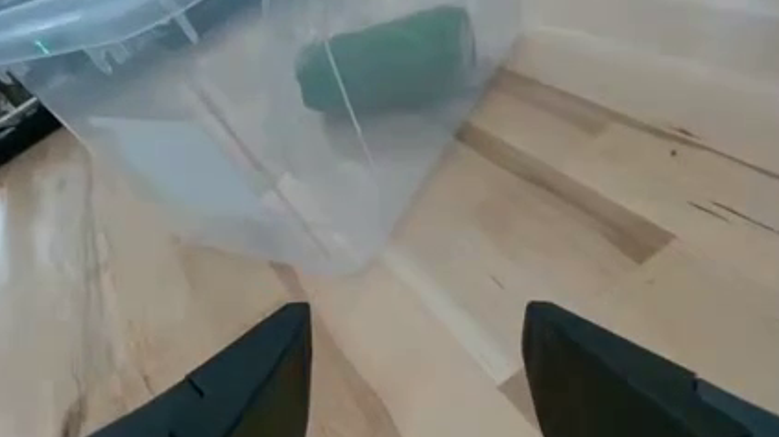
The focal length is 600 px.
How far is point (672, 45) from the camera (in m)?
0.299
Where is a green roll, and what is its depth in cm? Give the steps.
Position in the image: (405, 59)
Edges: (376, 25), (400, 109)
Apparent size = √((400 - 376)² + (109 - 25)²) = 87 px
Actual size ≈ 4.0 cm
Depth = focal length · actual size / apparent size = 600 · 4.0 / 87 = 27.6 cm
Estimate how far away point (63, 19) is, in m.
0.196
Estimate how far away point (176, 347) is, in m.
0.292
